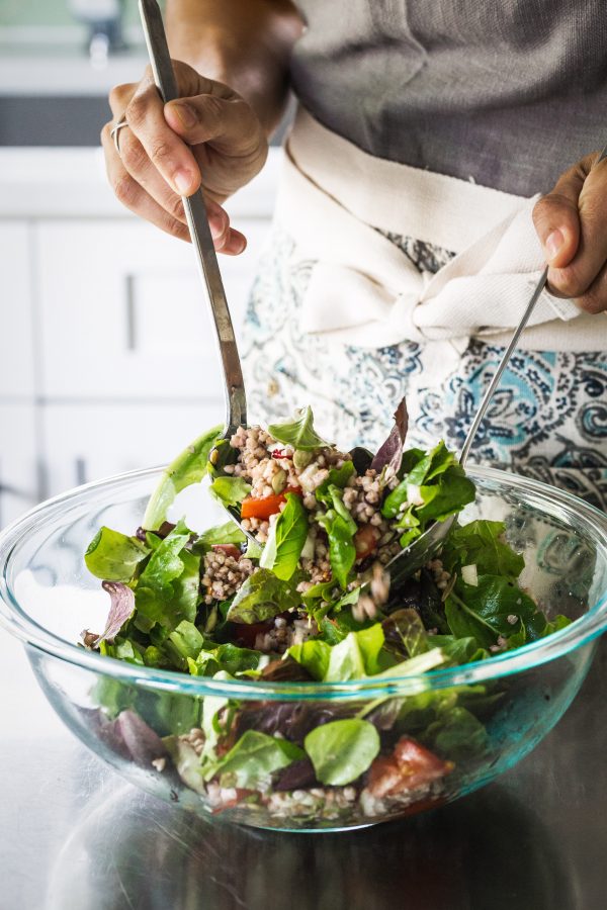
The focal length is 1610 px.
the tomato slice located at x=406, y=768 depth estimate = 66.5 cm.
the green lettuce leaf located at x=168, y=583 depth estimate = 78.0 cm.
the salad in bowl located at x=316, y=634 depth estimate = 73.8 cm.
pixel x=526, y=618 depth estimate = 77.8 cm.
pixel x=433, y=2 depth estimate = 91.9 cm.
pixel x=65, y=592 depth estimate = 81.4 cm.
